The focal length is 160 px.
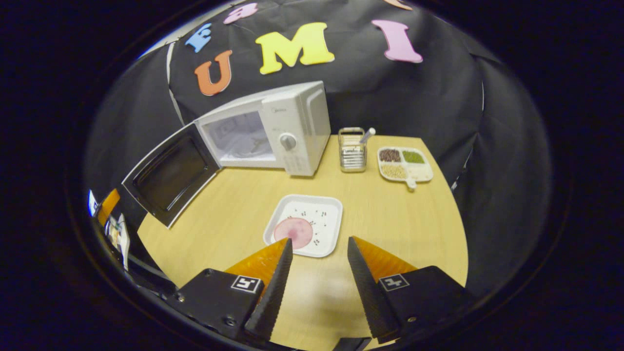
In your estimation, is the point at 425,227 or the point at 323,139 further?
the point at 323,139

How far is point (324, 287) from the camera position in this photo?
0.664 ft

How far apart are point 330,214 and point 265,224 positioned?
0.15 metres

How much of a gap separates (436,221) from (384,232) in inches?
5.11

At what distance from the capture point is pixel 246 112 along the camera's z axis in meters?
0.34

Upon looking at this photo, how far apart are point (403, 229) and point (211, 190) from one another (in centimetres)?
58.0

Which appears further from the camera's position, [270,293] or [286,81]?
[286,81]

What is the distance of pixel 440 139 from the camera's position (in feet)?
1.86

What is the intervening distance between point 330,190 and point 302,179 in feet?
0.30

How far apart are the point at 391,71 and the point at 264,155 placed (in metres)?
0.64

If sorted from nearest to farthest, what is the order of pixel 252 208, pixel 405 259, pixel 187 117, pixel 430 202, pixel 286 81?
1. pixel 405 259
2. pixel 430 202
3. pixel 252 208
4. pixel 286 81
5. pixel 187 117

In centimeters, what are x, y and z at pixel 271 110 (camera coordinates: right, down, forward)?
(-8.7, -16.6, 29.6)

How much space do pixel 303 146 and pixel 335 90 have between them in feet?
1.41

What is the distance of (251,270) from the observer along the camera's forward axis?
86 millimetres

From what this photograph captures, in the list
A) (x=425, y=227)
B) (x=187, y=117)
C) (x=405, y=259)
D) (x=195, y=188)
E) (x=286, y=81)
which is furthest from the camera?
(x=187, y=117)

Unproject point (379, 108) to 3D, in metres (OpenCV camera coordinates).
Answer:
(0.291, -0.355, 0.579)

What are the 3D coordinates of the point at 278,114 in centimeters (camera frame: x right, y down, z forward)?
(-7.4, -15.6, 30.1)

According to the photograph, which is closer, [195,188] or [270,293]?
[270,293]

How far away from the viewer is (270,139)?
1.164ft

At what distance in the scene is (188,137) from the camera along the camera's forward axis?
1.281ft

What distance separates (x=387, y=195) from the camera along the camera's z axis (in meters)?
0.34

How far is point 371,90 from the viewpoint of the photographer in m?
0.53

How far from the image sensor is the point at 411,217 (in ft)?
0.90
